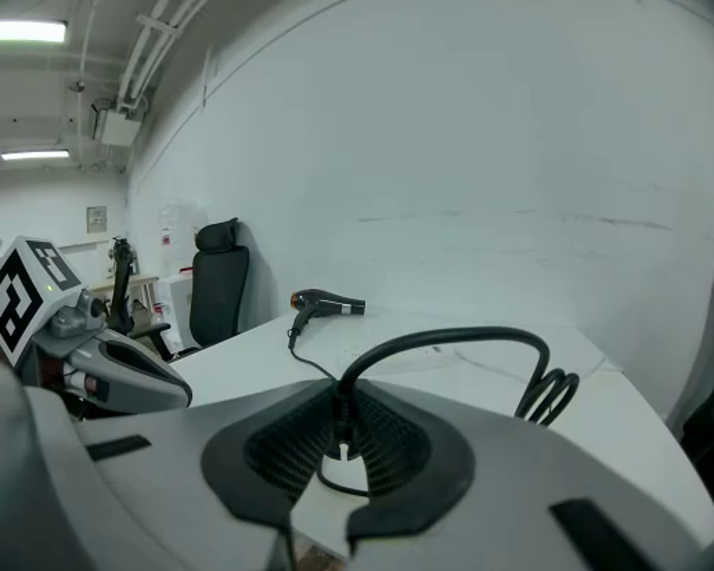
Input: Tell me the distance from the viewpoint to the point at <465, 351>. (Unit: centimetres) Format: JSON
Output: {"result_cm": 42.5}
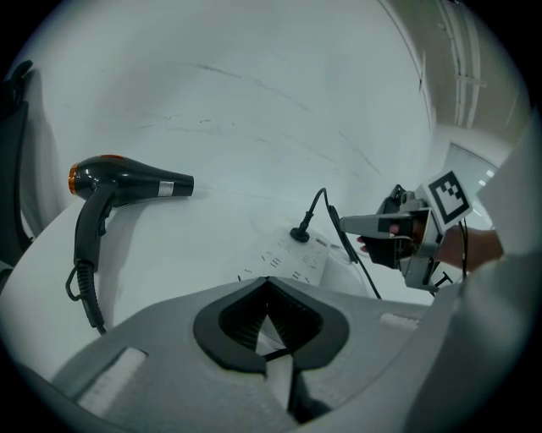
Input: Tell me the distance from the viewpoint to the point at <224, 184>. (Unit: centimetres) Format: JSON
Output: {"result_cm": 35.2}
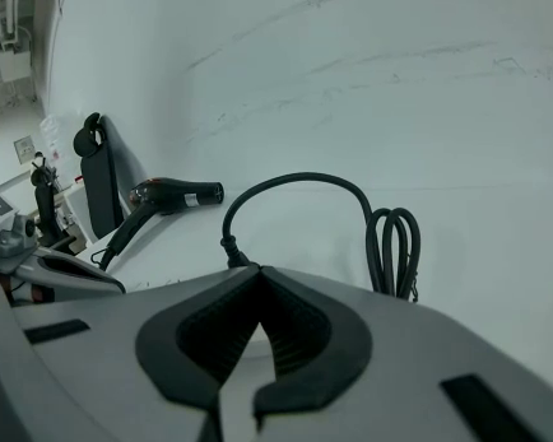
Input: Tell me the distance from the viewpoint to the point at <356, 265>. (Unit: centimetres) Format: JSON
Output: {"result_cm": 19.5}
